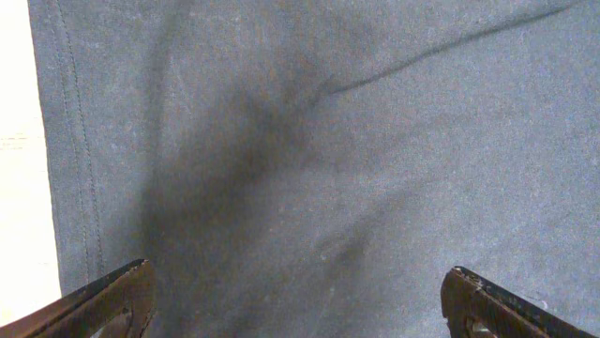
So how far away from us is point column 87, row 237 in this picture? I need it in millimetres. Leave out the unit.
159
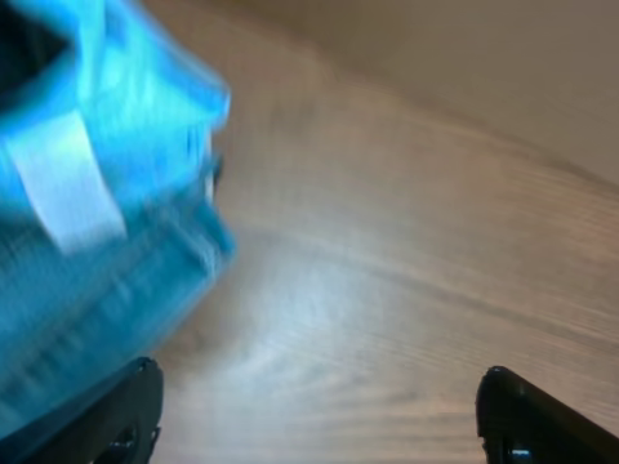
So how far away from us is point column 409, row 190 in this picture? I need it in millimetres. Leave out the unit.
360
